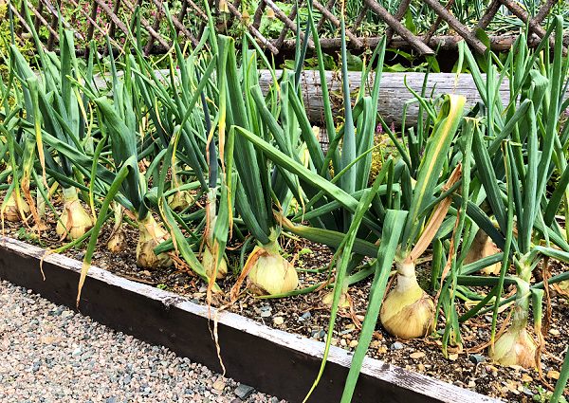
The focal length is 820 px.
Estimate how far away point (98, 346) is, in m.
1.627
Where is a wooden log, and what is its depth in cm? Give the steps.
Position in the image: (387, 89)
Edge pixels: (95, 82), (508, 93)
Apparent size = √((508 - 95)² + (93 - 82)²) = 413 px
Physical size ≈ 130.9 cm
Distance from the camera = focal length × physical size / apparent size = 820 × 130.9 / 413 = 259.9 cm
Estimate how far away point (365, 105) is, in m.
1.317
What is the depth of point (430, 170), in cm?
118.7
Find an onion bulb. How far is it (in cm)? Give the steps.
Position in the image: (407, 306)
Edge pixels: (405, 263), (409, 338)
Apparent size = √((409 - 405)² + (338 - 263)²) = 75 px
Physical size ≈ 12.5 cm
Distance from the camera = focal length × physical size / apparent size = 820 × 12.5 / 75 = 136.7 cm
